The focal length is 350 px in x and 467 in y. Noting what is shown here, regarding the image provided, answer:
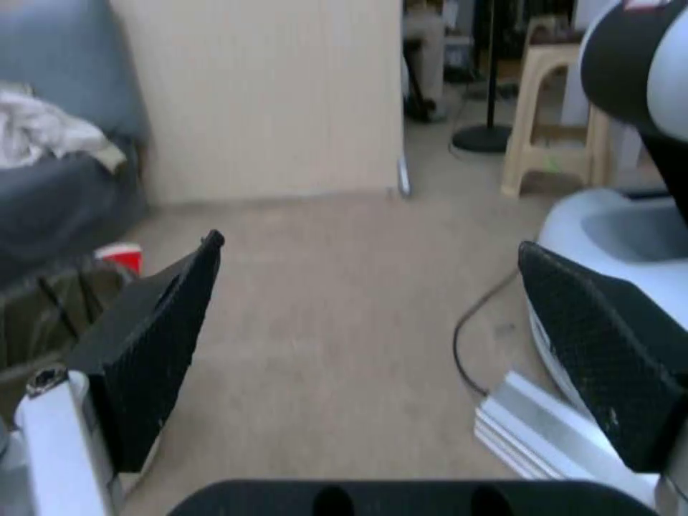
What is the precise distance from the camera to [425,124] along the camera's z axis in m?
2.36

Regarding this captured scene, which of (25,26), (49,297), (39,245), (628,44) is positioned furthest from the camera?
(25,26)

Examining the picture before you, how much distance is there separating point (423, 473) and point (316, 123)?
1.17m

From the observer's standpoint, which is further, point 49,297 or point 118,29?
point 118,29

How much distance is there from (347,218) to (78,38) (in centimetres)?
109.8

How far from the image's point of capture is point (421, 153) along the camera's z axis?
1896 mm

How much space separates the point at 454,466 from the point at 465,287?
0.45m

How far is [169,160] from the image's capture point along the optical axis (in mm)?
1554

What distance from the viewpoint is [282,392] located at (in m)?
0.73

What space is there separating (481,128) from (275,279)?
57.74 inches

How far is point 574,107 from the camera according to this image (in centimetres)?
153.9

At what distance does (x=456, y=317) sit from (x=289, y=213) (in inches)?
31.33

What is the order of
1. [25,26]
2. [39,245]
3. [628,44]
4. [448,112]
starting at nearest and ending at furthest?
[628,44] < [39,245] < [25,26] < [448,112]

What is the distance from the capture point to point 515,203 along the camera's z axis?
133.3cm

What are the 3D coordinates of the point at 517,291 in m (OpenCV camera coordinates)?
(0.446, 0.067, 0.912)

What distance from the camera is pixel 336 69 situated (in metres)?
1.41

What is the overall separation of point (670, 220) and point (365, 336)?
605 millimetres

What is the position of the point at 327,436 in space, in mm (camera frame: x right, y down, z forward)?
(-32, 246, 640)

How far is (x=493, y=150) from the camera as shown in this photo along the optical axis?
5.820 ft

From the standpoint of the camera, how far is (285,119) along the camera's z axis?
148.2cm

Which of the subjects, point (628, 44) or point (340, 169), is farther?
point (340, 169)

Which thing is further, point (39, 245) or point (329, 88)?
point (329, 88)

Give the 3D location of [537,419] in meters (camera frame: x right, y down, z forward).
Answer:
(0.314, 0.200, 0.571)
